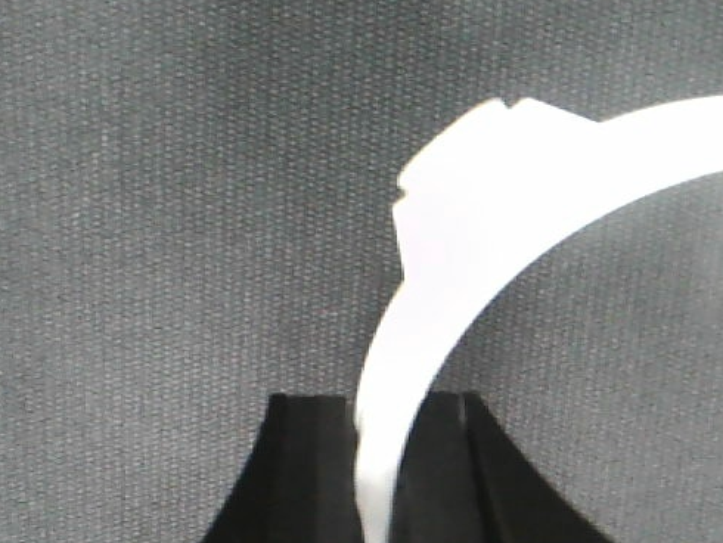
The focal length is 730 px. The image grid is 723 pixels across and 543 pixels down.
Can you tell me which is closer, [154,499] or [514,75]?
[514,75]

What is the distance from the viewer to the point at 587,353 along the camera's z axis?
0.591 feet

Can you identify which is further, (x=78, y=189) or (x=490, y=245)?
(x=78, y=189)

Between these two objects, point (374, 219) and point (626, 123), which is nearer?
point (626, 123)

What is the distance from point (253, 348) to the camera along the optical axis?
0.592 feet

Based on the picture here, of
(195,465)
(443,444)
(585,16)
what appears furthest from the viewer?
(195,465)

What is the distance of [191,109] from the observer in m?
0.169

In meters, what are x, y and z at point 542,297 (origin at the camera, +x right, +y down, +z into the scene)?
(0.044, 0.006, 0.177)

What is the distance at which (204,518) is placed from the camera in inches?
7.53

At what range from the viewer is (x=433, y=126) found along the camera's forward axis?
0.169 m

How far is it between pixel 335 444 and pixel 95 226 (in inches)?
4.06

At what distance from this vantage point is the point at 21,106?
17.1 centimetres

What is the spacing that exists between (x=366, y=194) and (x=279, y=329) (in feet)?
0.130

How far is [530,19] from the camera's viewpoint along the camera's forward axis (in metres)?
0.163

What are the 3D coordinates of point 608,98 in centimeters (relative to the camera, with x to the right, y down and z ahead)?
(5.7, -4.0, 16.6)

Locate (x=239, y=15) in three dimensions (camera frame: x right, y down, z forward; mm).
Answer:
(-27, -58, 165)

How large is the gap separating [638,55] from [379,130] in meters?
0.061

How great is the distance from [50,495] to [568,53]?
0.548ft

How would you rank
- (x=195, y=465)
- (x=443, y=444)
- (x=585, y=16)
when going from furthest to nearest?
(x=195, y=465)
(x=585, y=16)
(x=443, y=444)

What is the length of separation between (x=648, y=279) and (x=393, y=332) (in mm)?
83

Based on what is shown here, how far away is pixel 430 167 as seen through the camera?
0.413 feet

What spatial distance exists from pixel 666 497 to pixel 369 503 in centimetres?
12.3

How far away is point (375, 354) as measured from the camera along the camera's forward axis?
125mm
